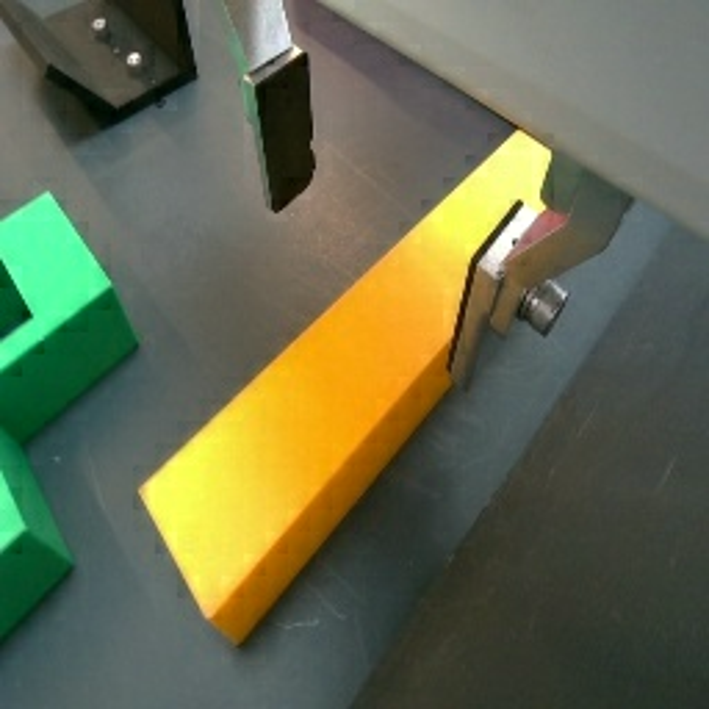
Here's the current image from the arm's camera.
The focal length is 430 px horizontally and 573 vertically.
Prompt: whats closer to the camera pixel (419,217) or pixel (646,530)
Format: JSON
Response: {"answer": "pixel (646,530)"}

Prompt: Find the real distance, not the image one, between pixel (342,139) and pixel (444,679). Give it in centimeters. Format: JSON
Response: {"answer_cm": 22.0}

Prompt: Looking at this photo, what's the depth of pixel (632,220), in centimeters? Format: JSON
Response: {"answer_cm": 23.2}

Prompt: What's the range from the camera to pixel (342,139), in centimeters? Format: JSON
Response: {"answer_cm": 26.1}

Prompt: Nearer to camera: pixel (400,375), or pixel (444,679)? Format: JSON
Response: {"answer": "pixel (444,679)"}

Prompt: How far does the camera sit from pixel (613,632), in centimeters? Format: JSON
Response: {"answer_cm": 9.8}

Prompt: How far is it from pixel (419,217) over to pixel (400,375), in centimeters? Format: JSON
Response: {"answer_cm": 10.8}

